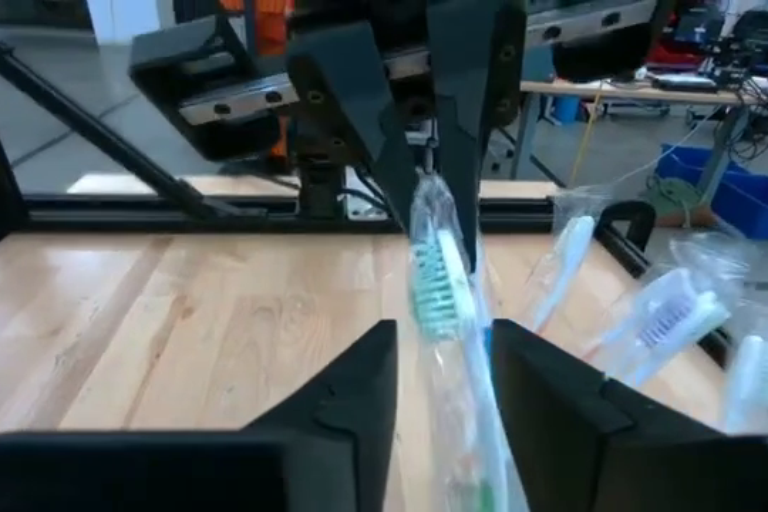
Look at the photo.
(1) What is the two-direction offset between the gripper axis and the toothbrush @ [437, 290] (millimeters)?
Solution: Left: 0 millimetres and up: 4 millimetres
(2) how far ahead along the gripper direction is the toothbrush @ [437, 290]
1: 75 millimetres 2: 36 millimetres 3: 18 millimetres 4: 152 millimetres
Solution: 3
